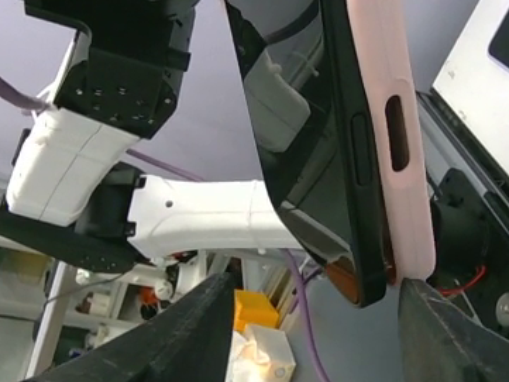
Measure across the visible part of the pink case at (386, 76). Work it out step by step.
Real size: about 1.0 cm
Edge pixels: (363, 81), (410, 72)
Size in pixels = sqrt((410 - 363)^2 + (81 - 72)^2) = 48 px
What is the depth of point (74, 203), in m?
0.430
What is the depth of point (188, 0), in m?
0.256
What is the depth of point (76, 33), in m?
0.278
